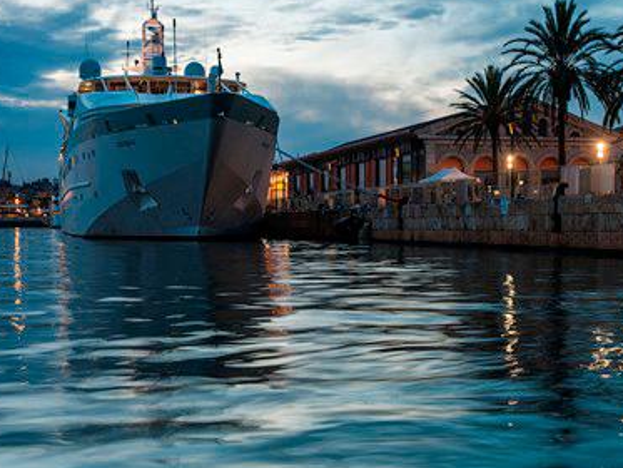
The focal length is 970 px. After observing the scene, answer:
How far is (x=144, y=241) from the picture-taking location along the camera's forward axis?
39.7 m

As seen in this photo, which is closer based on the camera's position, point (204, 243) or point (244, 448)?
point (244, 448)

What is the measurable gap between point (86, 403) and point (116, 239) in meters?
37.7

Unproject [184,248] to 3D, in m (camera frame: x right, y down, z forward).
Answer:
(-4.12, 0.46, 31.93)

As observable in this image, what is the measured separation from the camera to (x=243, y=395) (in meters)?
5.60

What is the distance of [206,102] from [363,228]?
970 centimetres

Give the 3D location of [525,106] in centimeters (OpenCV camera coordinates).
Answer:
(860, -515, 3851)

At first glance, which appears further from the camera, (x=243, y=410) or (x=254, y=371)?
(x=254, y=371)

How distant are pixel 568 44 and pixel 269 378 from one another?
108 ft

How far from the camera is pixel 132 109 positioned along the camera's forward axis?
3740 centimetres

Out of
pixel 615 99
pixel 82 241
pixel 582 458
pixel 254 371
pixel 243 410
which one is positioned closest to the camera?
pixel 582 458

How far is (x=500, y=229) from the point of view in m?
31.6

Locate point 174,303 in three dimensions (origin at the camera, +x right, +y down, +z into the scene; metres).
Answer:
(-1.70, 0.86, 12.24)

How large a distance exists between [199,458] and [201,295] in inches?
376

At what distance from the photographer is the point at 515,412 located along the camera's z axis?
16.1 ft

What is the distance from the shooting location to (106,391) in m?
5.79

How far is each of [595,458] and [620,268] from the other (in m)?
16.3

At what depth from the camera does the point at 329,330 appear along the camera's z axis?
9039 millimetres

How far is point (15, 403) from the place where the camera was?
5.48 meters

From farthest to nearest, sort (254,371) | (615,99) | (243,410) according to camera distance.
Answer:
(615,99), (254,371), (243,410)

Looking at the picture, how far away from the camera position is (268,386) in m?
5.86

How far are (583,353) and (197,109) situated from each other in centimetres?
3022
